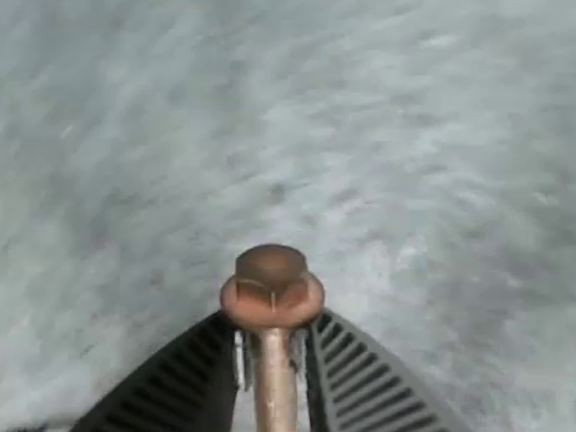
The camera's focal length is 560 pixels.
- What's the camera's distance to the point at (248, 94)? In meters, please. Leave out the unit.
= 0.223
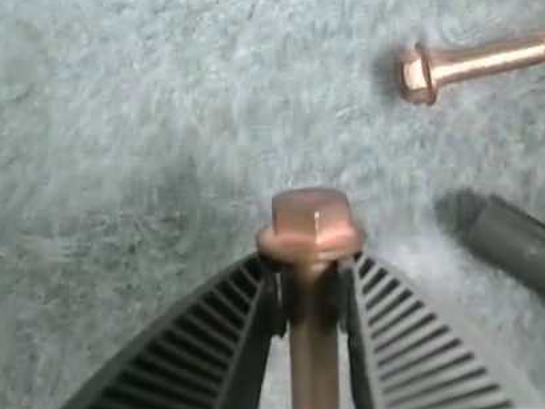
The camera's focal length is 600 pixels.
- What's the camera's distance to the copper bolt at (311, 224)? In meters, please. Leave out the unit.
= 0.120
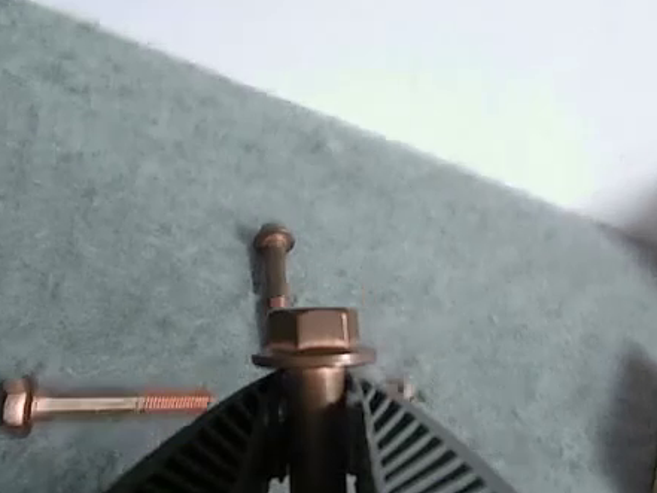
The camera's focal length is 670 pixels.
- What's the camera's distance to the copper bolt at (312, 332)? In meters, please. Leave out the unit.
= 0.108
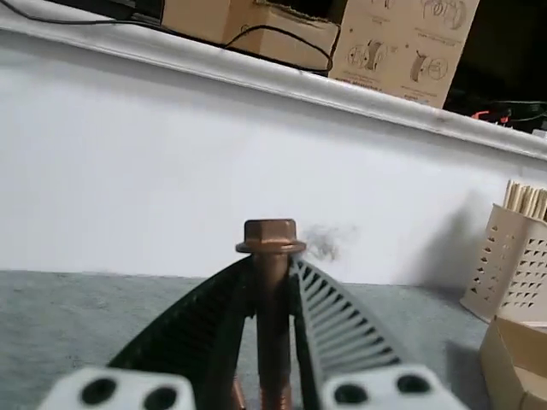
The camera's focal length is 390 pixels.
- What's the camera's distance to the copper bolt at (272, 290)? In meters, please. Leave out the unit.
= 0.109
